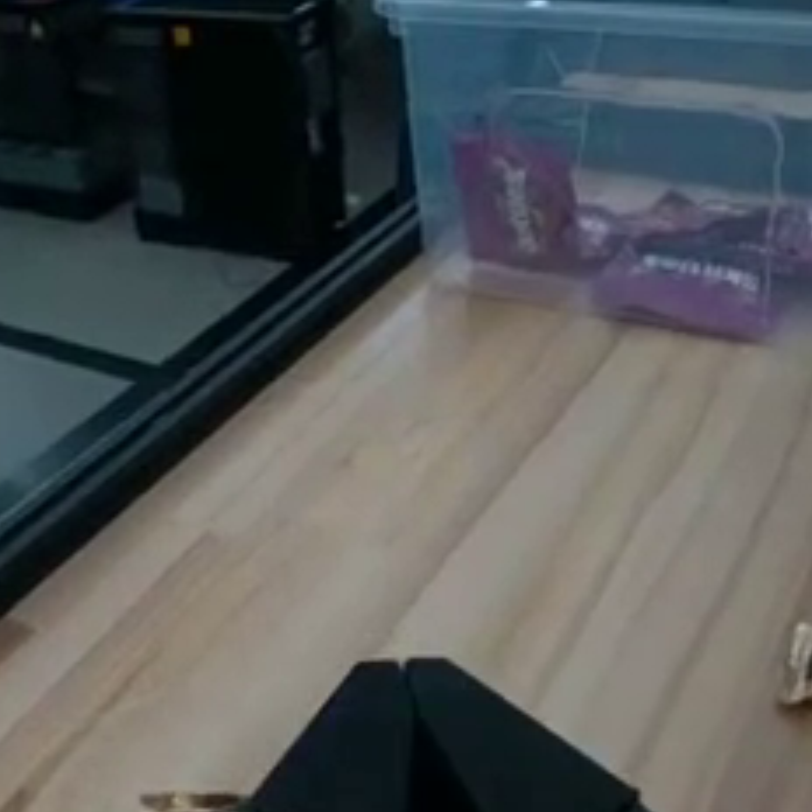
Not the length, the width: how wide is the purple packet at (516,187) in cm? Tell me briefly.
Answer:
Edge to edge, the purple packet at (516,187) spans 5.3 centimeters.
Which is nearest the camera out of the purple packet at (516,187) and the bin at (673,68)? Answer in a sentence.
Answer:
The purple packet at (516,187) and the bin at (673,68) differ in depth, and the closer of them is the bin.
